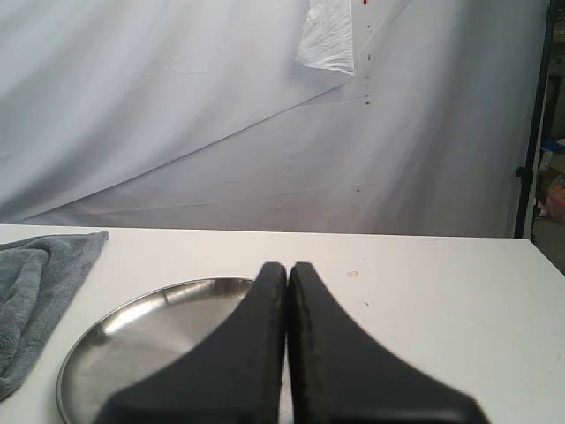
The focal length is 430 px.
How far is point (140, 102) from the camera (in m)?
1.17
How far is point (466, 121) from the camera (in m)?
1.21
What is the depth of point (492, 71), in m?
1.16
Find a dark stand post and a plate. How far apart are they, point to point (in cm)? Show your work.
Dark stand post: at (532, 132), depth ≈ 118.8 cm
Plate: at (132, 344), depth ≈ 45.7 cm
Offset in the image plane ≈ 89.4 cm
Depth offset = 118.8 - 45.7 = 73.1 cm
Straight-line distance = √(offset in the image plane² + depth offset²) = √(89.4² + 73.1²) = 115.5 cm
